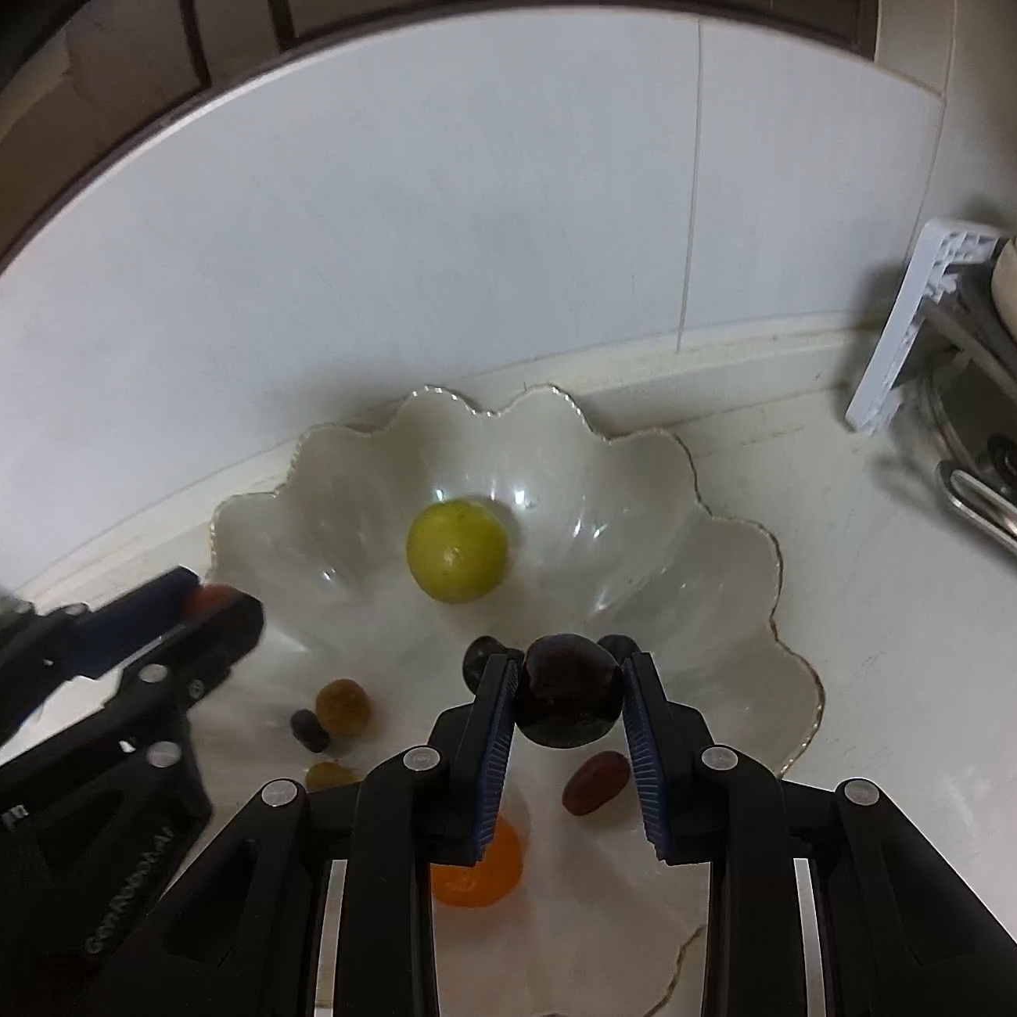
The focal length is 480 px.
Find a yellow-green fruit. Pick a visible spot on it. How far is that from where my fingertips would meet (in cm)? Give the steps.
Where the fingertips would meet: at (572, 670), depth ≈ 12.9 cm
Yellow-green fruit: at (454, 545), depth ≈ 20.9 cm
Ahead = object depth - fingertip depth = 20.9 - 12.9 = 8.0 cm
Right of the fingertips ≈ -5.1 cm
Down from the fingertips ≈ -3.3 cm
Straight-line distance = √(ahead² + right² + down²) = √(8.0² + (-5.1)² + (-3.3)²) = 10.0 cm
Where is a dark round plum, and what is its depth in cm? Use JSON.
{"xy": [568, 701], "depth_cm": 10.7}
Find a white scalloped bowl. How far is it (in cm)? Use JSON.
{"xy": [616, 545], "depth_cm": 22.4}
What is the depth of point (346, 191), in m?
0.142
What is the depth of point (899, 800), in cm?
17.5
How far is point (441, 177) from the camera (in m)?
0.152
